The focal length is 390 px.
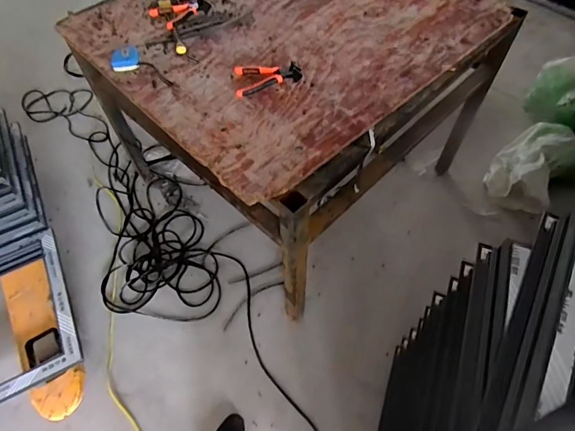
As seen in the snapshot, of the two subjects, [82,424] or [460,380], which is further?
[82,424]

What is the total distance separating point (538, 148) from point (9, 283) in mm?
2101

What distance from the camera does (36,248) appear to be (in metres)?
1.46

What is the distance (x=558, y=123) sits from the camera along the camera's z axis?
5.429 feet

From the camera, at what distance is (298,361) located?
52.93 inches

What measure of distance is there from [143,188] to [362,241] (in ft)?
3.25

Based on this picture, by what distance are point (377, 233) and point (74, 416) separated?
3.986 ft

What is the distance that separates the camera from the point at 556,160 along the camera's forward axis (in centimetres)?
152.7

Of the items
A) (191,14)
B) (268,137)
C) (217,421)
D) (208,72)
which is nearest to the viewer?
(268,137)

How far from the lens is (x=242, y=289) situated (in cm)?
145.3

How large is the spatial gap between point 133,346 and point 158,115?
34.64 inches

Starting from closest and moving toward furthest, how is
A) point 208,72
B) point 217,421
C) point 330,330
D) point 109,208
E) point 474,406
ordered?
1. point 474,406
2. point 208,72
3. point 217,421
4. point 330,330
5. point 109,208

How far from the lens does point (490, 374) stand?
1.841 ft

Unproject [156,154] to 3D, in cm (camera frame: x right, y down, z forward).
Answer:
(-60.9, -28.6, 179.6)

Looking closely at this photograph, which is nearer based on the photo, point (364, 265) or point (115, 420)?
point (115, 420)

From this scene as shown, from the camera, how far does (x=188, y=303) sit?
144.6cm

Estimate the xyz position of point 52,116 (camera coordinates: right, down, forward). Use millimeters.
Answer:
(-1198, -507, 1967)

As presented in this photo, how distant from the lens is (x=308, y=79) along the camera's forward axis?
3.127ft

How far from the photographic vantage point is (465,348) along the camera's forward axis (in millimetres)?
640

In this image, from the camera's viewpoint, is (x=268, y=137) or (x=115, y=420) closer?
(x=268, y=137)

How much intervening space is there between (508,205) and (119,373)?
5.220 feet

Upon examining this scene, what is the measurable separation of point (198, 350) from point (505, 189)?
1281mm

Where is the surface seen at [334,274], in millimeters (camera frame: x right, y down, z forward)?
(180, 226, 1468)
